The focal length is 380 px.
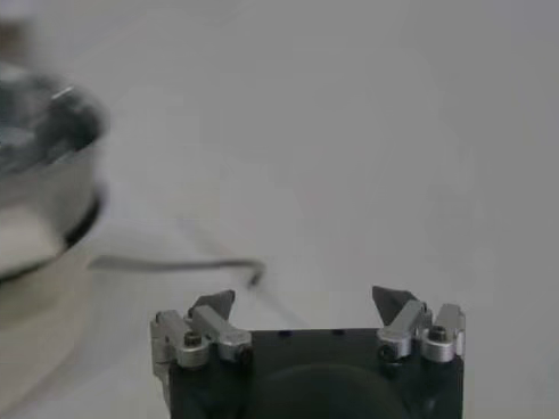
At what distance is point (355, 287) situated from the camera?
41.1 cm

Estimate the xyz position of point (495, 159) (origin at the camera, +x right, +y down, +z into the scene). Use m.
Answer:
(0.177, -0.041, 0.299)

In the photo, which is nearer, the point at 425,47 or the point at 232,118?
the point at 425,47

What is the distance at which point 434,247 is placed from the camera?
13.57 inches

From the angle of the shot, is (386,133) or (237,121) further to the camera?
(237,121)

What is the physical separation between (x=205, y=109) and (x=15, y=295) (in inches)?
13.39

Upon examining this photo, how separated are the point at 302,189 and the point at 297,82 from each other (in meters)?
0.118

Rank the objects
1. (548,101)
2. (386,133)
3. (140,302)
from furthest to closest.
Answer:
(140,302) > (386,133) > (548,101)

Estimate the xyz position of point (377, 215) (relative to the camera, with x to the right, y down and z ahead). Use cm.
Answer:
(9.9, 0.6, 37.7)

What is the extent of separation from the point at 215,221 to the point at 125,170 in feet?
0.879

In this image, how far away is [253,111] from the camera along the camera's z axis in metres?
0.462

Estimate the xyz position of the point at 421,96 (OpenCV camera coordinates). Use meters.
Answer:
(0.126, -0.100, 0.328)

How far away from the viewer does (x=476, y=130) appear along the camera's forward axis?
0.304 metres

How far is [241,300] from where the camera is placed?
51.3cm

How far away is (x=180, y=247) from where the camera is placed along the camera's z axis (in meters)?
0.588

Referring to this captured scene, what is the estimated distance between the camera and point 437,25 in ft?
1.017

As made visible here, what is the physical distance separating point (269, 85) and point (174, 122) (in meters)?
0.201

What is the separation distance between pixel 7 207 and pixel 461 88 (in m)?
0.341

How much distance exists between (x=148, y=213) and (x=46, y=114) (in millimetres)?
283

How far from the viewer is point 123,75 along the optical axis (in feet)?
2.121

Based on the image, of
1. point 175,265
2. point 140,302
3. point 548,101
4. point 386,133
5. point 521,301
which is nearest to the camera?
point 548,101

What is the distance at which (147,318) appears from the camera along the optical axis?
1.470 ft

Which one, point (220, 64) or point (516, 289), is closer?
point (516, 289)
